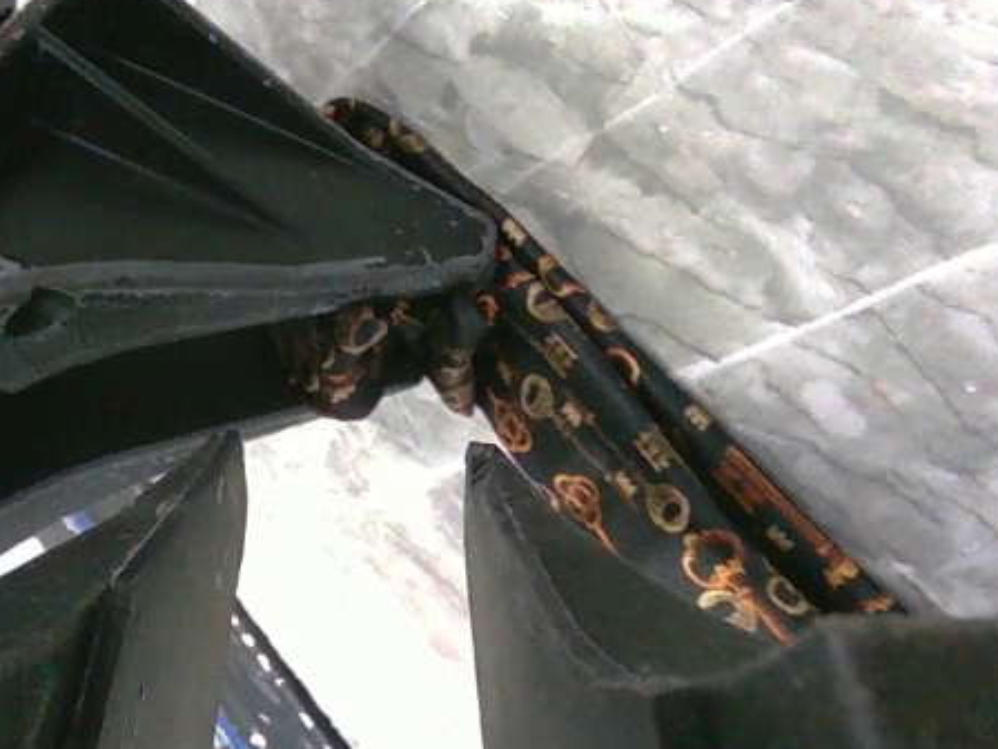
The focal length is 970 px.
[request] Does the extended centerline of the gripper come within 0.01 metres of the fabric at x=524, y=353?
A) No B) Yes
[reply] A
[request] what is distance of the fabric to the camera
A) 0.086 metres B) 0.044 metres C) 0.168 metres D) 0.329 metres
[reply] C
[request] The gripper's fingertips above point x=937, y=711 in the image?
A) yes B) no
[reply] A
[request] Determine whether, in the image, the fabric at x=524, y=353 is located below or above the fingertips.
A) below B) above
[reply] B
